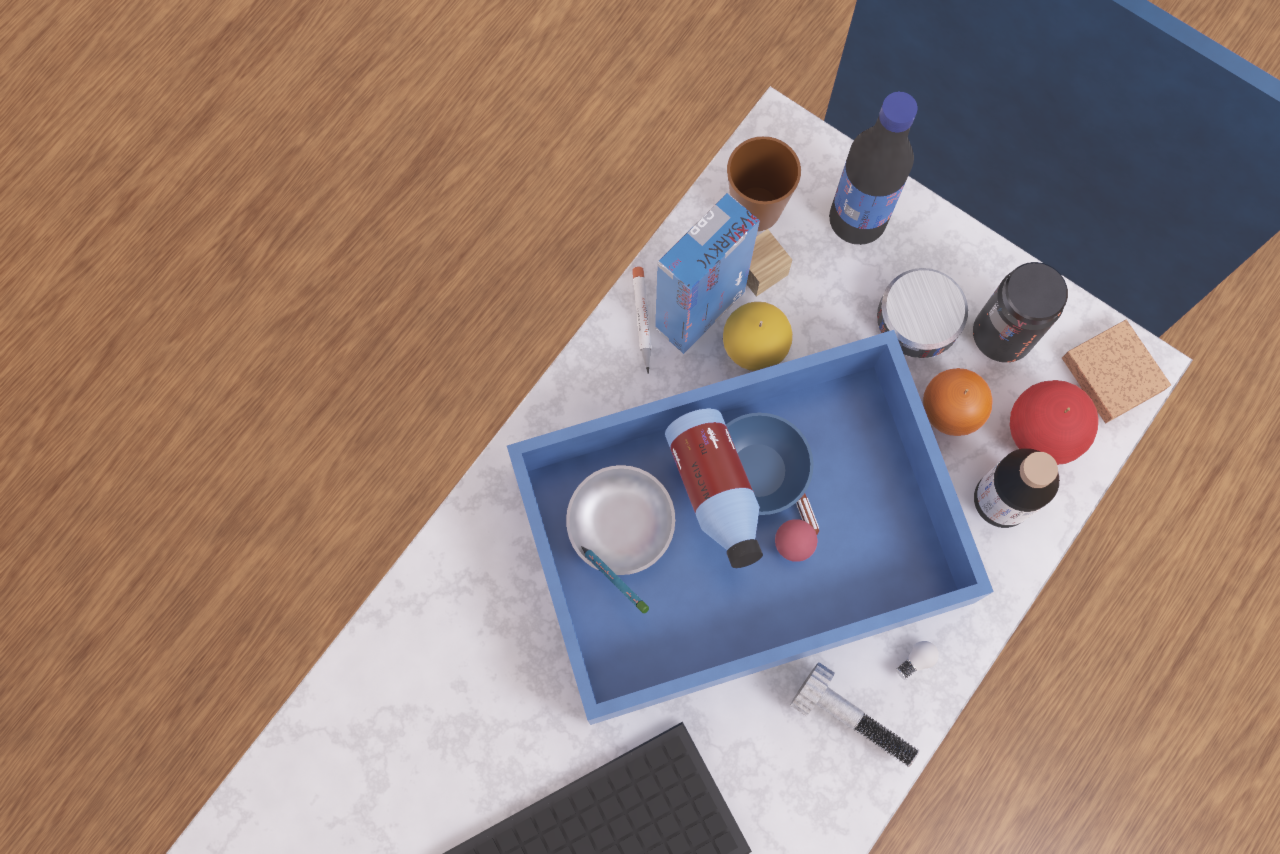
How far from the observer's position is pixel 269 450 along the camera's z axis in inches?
89.40

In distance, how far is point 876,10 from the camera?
158.6 centimetres

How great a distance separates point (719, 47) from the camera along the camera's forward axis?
2469 millimetres

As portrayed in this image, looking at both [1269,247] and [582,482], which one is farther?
[1269,247]

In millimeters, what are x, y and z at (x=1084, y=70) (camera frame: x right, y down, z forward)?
(470, -377, 1440)

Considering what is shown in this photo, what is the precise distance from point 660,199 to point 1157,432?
0.931 m

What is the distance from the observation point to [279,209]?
7.825 ft

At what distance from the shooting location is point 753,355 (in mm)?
1304

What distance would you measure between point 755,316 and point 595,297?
1062 millimetres

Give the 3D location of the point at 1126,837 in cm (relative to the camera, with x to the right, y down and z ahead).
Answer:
(75.3, 63.5, 210.9)

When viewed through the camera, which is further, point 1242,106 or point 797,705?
point 1242,106

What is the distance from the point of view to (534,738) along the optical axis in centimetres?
126.0

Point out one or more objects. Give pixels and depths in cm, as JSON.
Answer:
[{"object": "pen", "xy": [615, 580], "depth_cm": 123.4}, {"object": "bottle", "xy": [875, 173], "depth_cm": 124.5}]

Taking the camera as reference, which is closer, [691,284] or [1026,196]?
[691,284]

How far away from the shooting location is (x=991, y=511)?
128.2 cm

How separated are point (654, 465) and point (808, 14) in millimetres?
1435

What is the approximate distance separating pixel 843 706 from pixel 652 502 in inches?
10.06

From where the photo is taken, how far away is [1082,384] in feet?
4.405
